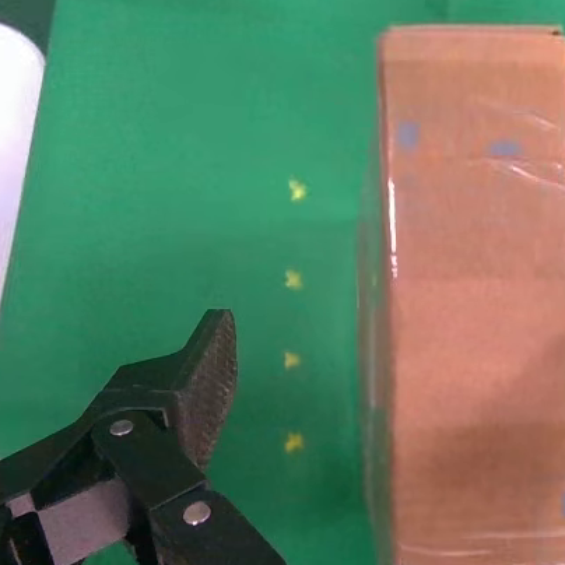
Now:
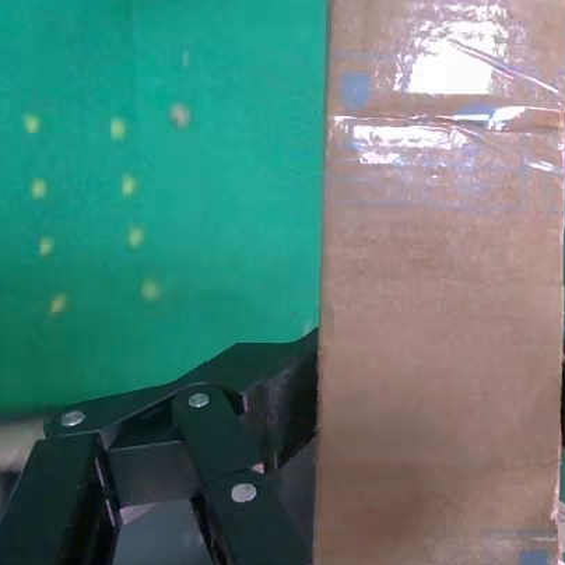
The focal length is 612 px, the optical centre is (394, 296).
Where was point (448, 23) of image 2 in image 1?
moved
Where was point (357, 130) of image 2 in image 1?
moved
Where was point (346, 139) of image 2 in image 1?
moved
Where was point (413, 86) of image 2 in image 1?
moved
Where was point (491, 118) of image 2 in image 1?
moved
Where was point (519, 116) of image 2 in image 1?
moved
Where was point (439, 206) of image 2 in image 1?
moved
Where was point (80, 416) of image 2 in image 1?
on the gripper
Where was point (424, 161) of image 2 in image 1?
moved
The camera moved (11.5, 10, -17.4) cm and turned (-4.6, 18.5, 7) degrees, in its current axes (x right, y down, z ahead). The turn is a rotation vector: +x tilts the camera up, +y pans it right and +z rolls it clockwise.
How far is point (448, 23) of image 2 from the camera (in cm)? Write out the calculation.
Same point in image 1: it moved, so can't triangulate
Depth ~ 12.3 cm
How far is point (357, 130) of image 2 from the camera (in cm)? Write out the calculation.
Same point in image 1: it moved, so can't triangulate
Depth ~ 12.3 cm
